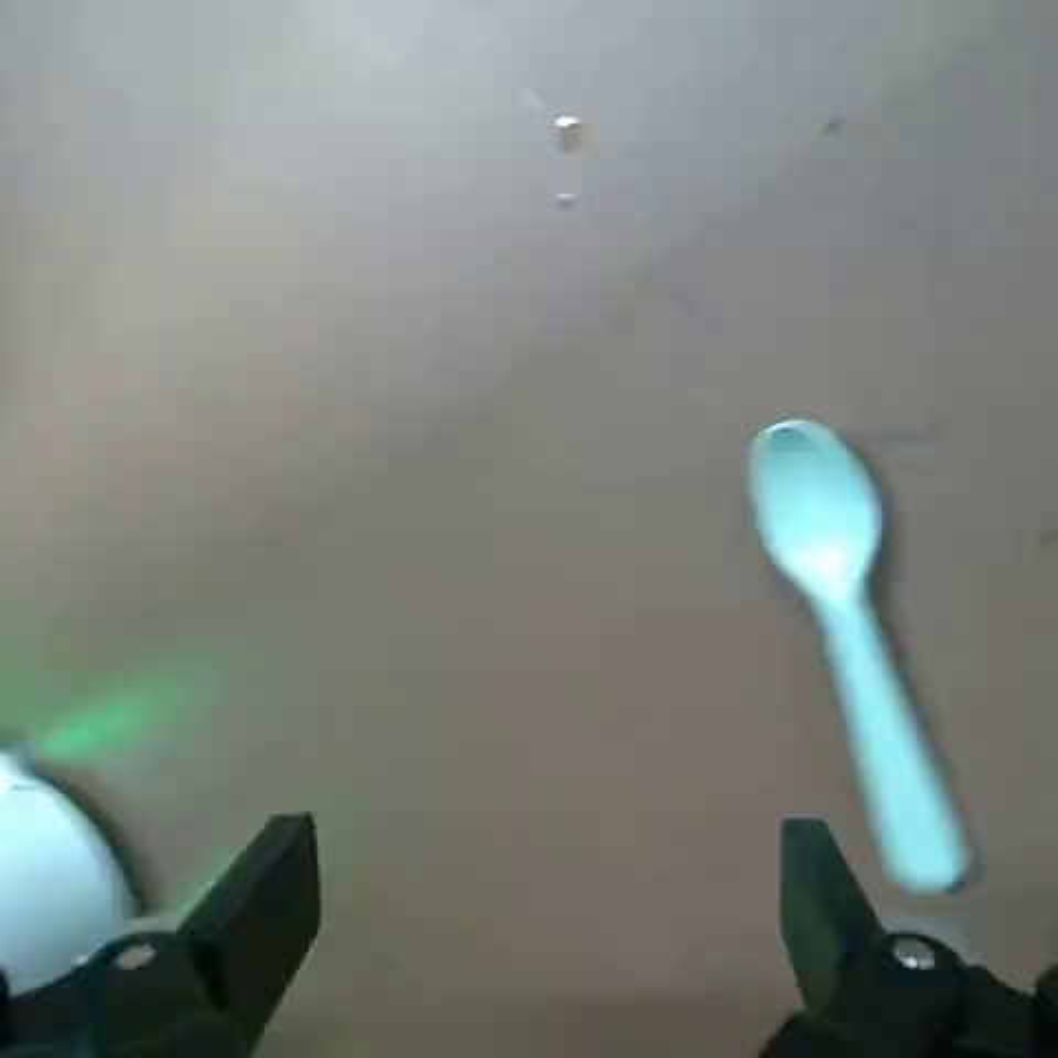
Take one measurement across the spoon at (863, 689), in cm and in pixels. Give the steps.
Actual span ≈ 16.1 cm
Endpoints: (795, 420), (915, 892)
Span in pixels = √((915 − 795)² + (892 − 420)²) = 487 px
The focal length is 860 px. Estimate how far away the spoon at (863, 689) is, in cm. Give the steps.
Distance from the camera = focal length × actual span ÷ span in pixels = 860 × 16.1 ÷ 487 = 28.4 cm
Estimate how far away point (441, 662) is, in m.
0.36
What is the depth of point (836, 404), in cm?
25.0
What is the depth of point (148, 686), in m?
0.47
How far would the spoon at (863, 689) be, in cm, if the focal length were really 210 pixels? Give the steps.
Distance from the camera = focal length × actual span ÷ span in pixels = 210 × 16.1 ÷ 487 = 6.9 cm
